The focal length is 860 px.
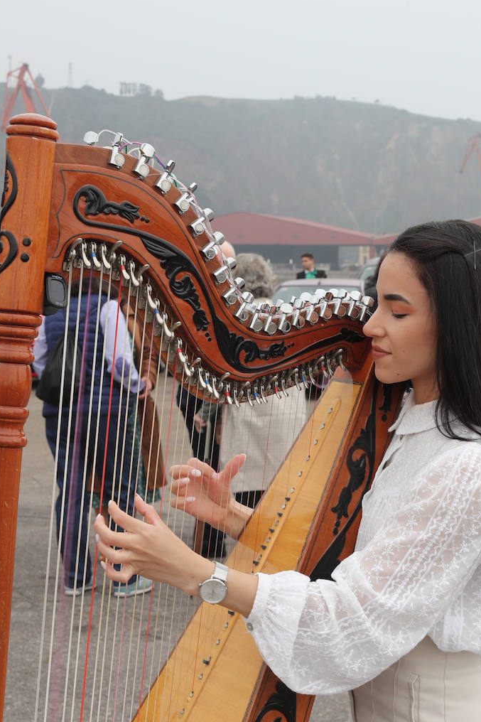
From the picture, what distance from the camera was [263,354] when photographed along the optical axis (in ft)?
4.87

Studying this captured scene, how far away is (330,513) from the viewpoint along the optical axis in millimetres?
1632

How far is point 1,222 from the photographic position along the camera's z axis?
97cm

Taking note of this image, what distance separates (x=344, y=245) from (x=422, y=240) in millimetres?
59418

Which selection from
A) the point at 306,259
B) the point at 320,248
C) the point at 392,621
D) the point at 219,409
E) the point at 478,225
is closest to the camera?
the point at 392,621

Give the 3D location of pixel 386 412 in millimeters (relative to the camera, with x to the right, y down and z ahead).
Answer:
(286, 101, 1695)

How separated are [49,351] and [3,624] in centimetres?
279

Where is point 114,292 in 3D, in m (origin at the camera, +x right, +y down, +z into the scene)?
(-0.19, -0.11, 1.33)

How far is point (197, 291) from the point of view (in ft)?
4.07

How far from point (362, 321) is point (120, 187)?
82 centimetres

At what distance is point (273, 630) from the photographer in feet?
4.01

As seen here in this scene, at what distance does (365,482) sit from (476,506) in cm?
47

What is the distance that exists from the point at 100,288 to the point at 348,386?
92 cm

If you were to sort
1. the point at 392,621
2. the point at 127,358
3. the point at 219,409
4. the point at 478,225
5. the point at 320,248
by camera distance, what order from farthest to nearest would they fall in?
1. the point at 320,248
2. the point at 127,358
3. the point at 219,409
4. the point at 478,225
5. the point at 392,621

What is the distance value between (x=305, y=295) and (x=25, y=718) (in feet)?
6.72

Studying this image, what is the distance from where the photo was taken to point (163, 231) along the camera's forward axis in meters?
1.14

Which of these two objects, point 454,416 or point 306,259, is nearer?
point 454,416

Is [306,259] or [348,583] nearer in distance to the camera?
[348,583]

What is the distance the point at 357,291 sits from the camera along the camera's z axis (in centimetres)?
181

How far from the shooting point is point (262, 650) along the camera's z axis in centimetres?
125

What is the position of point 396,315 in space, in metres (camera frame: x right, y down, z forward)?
(0.24, -0.07, 1.35)

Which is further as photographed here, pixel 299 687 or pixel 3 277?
pixel 299 687

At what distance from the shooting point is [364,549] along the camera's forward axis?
1.24m
